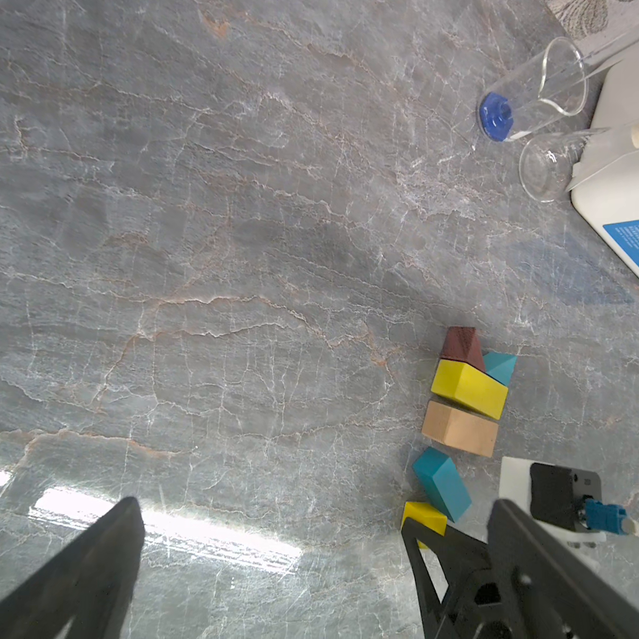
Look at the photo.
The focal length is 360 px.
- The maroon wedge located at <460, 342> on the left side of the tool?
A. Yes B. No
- B
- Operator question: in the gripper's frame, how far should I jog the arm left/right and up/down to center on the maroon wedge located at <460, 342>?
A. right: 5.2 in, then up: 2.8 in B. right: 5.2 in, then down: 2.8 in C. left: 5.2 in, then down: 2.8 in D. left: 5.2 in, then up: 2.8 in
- B
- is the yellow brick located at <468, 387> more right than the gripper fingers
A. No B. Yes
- B
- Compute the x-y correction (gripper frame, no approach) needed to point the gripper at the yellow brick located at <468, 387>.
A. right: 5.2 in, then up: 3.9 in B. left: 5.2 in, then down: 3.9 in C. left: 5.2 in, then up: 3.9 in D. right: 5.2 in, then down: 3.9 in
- D
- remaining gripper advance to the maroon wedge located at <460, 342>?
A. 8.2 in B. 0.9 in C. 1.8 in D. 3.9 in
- A
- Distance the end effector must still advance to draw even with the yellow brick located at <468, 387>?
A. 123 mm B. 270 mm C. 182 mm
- C
